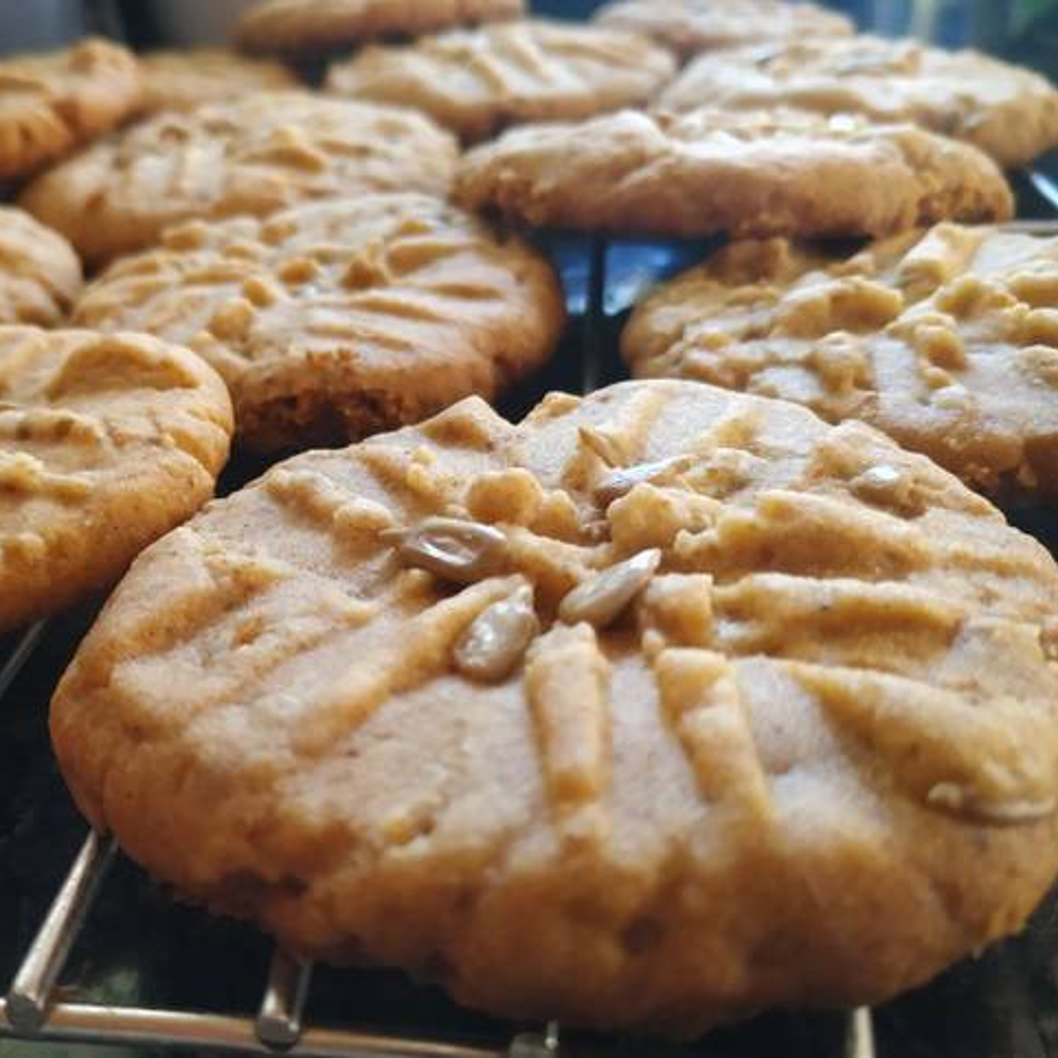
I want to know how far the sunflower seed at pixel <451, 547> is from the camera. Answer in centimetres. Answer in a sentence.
The range from the camera to the sunflower seed at pixel <451, 547> is 16 centimetres.

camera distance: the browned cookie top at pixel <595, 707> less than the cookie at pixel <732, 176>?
Yep

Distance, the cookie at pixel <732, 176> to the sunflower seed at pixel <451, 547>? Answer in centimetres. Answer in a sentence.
The distance from the cookie at pixel <732, 176> to the sunflower seed at pixel <451, 547> is 7 centimetres.

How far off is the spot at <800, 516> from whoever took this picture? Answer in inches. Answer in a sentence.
From where the picture was taken, the spot at <800, 516> is about 6 inches away.

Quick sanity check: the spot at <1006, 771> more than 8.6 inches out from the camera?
Nope

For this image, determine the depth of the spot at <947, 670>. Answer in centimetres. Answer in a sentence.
The z-distance from the camera to the spot at <947, 670> is 14 centimetres.

